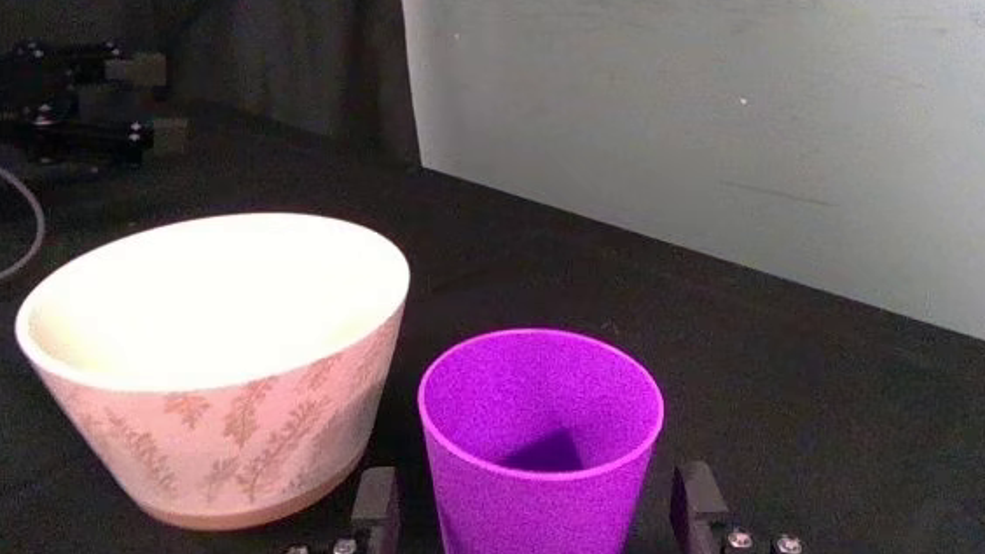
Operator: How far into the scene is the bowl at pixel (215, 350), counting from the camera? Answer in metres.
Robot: 0.302 m.
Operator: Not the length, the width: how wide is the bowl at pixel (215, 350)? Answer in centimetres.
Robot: 10.4 cm.
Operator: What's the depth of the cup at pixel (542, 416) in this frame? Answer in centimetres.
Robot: 21.4 cm.
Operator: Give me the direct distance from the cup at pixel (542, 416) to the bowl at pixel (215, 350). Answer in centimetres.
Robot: 16.2 cm.
